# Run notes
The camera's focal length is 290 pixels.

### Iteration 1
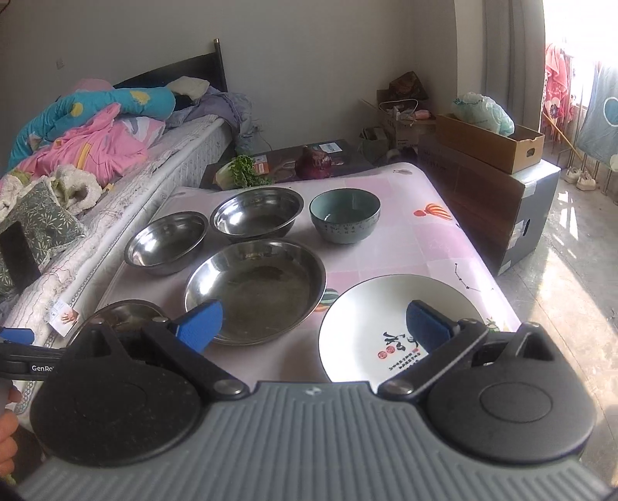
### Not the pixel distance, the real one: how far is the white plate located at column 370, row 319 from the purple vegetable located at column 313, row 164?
Approximately 52 centimeters

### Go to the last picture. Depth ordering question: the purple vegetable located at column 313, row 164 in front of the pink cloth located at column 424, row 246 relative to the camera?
No

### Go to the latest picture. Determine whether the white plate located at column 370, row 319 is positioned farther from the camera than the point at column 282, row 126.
No


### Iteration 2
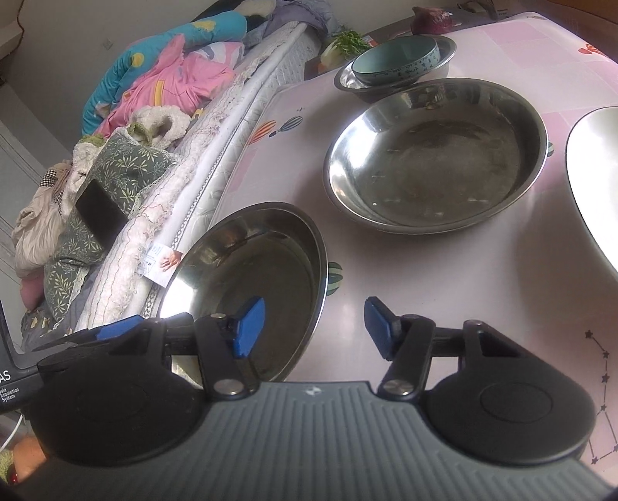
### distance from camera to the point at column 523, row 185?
Approximately 14 centimeters

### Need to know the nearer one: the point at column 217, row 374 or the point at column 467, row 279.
The point at column 217, row 374


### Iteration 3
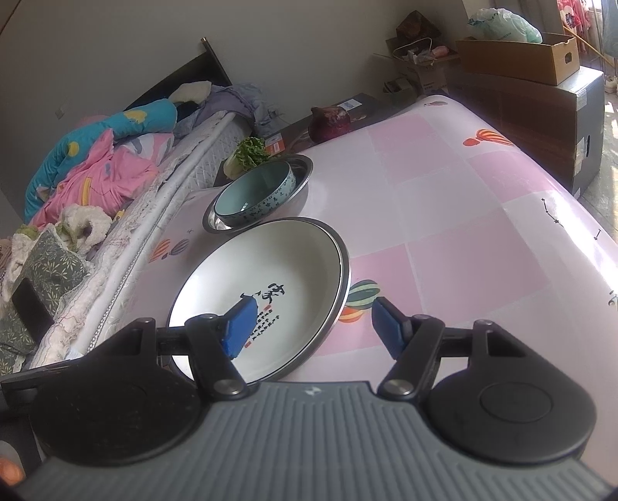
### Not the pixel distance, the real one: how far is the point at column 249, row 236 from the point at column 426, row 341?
Approximately 27 centimeters

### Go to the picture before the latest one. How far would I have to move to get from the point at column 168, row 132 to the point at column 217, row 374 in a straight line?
Approximately 67 centimeters

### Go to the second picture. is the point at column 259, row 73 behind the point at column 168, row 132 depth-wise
Yes

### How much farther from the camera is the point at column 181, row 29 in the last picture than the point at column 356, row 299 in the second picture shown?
117 centimeters

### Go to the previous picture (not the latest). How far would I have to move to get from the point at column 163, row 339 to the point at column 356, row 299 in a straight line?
Approximately 15 centimeters

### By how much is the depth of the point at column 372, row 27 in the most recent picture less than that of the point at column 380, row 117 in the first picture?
41 centimeters

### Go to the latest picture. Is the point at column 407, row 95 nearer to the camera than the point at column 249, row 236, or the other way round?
The point at column 249, row 236

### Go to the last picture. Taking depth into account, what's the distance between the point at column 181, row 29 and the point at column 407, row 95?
Approximately 150 centimeters

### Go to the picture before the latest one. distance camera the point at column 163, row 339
Approximately 7 centimeters

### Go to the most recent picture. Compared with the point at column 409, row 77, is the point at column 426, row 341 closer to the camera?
Yes

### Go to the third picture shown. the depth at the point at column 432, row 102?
Approximately 50 centimeters

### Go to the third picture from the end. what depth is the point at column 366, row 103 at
Approximately 185 centimeters

